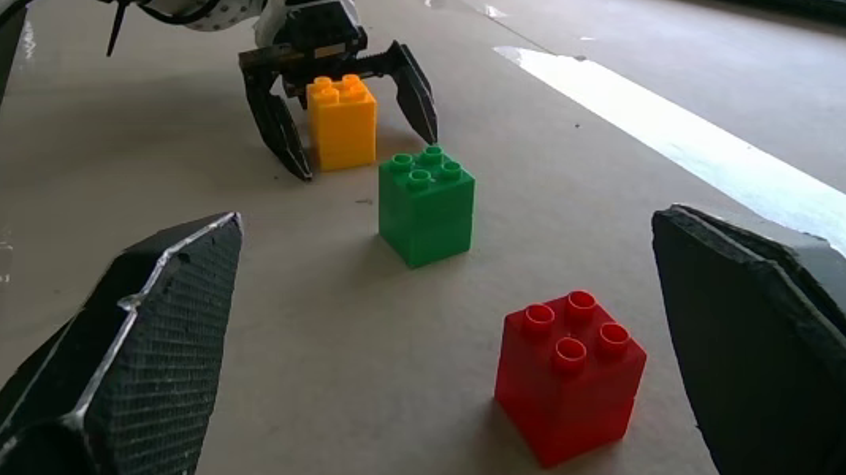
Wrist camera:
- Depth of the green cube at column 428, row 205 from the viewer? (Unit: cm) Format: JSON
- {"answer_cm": 26.4}
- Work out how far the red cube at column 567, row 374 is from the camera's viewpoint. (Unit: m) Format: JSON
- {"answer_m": 0.178}
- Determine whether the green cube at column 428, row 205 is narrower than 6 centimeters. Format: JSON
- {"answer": true}
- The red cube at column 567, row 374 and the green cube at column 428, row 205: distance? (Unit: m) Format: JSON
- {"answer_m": 0.102}
